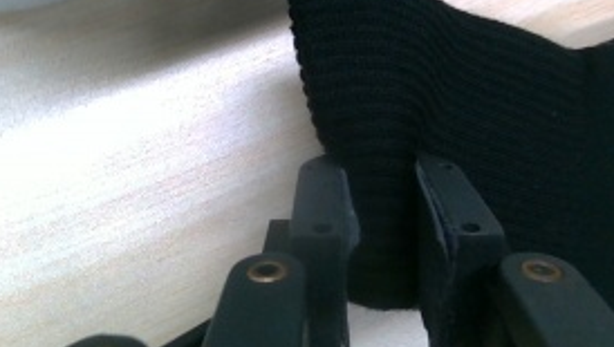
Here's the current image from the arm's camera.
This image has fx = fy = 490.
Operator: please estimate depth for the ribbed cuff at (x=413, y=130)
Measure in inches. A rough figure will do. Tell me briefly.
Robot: The depth of the ribbed cuff at (x=413, y=130) is 5 inches.
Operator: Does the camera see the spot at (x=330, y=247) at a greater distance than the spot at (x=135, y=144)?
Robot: No.
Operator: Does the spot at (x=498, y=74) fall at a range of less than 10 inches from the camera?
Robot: Yes.
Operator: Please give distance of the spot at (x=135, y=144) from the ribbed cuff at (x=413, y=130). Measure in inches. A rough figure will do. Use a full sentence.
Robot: The distance separating the spot at (x=135, y=144) and the ribbed cuff at (x=413, y=130) is roughly 3 inches.
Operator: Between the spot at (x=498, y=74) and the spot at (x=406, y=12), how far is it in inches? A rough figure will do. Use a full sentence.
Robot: In the real scene, the spot at (x=406, y=12) and the spot at (x=498, y=74) are separated by 2 inches, point to point.
